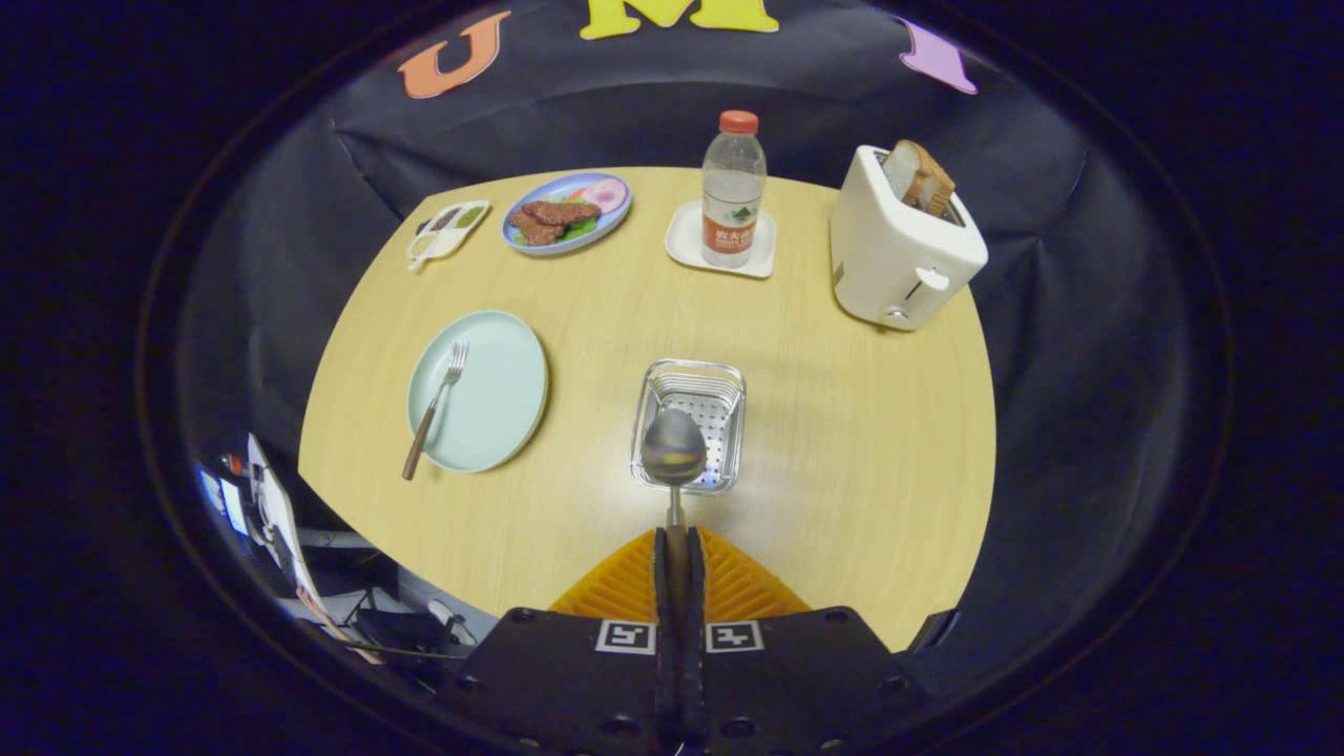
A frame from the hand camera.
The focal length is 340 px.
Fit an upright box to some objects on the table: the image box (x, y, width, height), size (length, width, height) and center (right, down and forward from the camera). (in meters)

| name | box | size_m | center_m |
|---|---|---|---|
| light green plate | [407, 311, 141, 161] | [0.221, 0.206, 0.018] | [-0.239, 0.017, 0.351] |

